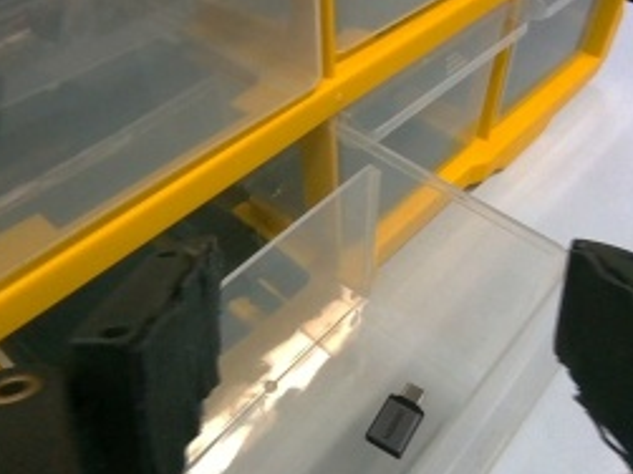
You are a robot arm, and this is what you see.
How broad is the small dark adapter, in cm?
1.4

